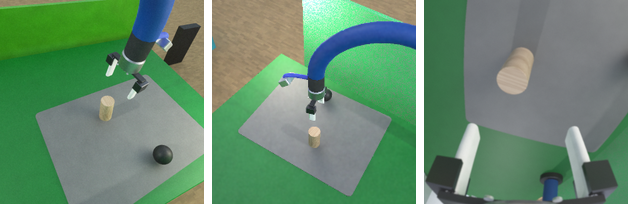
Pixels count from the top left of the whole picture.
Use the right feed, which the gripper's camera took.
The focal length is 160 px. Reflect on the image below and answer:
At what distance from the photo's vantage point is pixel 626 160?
19.84 inches

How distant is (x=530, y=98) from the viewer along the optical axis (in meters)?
0.335

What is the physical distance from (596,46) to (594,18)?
51 mm

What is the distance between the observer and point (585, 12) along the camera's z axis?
213 mm

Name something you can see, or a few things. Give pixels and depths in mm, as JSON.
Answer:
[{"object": "cylinder", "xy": [516, 71], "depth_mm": 203}]

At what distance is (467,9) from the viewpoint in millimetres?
233

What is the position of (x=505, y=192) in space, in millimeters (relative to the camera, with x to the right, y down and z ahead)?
(-108, 496, 747)

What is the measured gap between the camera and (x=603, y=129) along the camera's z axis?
0.361 m

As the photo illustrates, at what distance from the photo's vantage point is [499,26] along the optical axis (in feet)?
0.816

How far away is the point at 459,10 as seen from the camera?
0.236 meters

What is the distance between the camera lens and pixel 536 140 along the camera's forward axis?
1.375 feet

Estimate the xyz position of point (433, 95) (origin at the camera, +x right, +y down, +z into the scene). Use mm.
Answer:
(-258, -18, 378)
